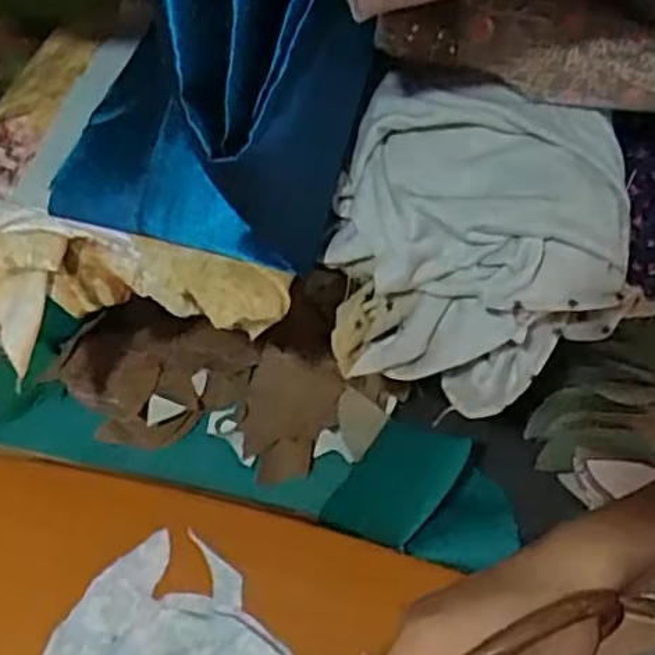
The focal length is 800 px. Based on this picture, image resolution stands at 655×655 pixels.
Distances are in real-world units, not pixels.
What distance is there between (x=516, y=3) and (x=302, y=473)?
0.448 metres

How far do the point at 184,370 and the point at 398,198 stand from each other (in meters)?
0.362

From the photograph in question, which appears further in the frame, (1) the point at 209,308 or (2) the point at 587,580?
(1) the point at 209,308

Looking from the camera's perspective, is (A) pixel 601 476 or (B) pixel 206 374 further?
(B) pixel 206 374

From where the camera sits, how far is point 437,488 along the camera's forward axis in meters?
0.616

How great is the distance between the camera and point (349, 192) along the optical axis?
0.514 metres

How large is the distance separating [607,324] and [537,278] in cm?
7.6

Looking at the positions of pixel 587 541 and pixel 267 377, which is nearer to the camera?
pixel 587 541

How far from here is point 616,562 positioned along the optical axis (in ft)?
1.067

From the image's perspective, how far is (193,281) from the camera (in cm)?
51.7

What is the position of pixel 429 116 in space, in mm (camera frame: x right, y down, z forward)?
(63, -131, 487)

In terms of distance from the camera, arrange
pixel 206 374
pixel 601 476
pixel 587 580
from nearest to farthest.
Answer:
1. pixel 587 580
2. pixel 601 476
3. pixel 206 374

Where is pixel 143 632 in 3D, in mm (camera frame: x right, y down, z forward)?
(-122, 203, 544)

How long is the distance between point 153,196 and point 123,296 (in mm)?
106

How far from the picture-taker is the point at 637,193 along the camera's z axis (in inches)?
20.66

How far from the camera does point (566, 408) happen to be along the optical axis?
69.9 centimetres

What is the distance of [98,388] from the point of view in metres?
0.755

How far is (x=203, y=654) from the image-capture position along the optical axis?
1.756ft

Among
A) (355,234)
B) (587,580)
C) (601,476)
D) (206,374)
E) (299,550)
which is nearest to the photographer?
(587,580)

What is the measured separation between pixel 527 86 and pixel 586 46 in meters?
0.041

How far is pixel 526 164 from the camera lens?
0.470 meters

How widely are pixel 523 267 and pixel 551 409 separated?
282 mm

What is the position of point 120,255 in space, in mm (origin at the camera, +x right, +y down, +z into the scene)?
(-137, -48, 533)
